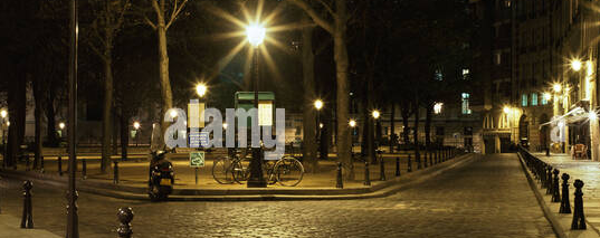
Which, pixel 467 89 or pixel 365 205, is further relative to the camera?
pixel 467 89

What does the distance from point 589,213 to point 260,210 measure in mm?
6126

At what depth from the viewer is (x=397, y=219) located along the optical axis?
689 inches

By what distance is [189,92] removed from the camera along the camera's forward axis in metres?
57.6

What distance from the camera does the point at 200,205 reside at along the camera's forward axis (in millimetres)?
21294

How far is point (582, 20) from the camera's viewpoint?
50594 millimetres

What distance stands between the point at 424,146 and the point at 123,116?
71.9 feet

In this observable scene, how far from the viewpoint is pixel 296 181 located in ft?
90.2

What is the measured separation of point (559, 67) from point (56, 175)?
154ft

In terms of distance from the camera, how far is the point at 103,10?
34389 millimetres

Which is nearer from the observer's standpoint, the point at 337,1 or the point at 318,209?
the point at 318,209

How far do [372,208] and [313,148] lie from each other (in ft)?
49.6

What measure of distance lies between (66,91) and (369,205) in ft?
128

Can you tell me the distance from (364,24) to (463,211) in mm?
21585

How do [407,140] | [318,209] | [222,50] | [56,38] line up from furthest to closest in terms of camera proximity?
[407,140] > [222,50] > [56,38] > [318,209]

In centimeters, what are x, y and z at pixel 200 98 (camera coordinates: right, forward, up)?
(-544, 5439, 110)

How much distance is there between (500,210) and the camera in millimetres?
19682

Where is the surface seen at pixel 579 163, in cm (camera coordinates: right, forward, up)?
(1335, 4899, -218)

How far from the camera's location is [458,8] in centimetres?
5887

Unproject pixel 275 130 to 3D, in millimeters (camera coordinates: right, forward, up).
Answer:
(-1392, 55689, -632)

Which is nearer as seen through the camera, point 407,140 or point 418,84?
point 418,84

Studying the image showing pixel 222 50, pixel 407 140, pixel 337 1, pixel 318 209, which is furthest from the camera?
pixel 407 140

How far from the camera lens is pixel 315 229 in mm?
15516
